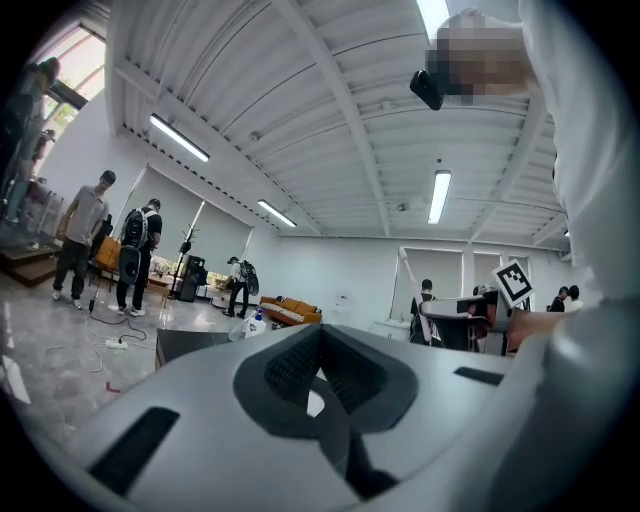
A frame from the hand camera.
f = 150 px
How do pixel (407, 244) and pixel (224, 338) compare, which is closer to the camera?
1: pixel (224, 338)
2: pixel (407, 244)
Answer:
1
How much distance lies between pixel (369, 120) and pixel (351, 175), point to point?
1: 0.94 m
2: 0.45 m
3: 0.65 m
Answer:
1
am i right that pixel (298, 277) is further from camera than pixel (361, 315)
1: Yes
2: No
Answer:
1
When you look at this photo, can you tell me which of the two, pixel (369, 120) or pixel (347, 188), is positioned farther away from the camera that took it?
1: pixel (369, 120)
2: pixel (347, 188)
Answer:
2
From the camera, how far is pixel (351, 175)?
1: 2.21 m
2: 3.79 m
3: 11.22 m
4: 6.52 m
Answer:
1
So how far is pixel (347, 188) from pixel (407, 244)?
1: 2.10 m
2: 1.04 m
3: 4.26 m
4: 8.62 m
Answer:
1
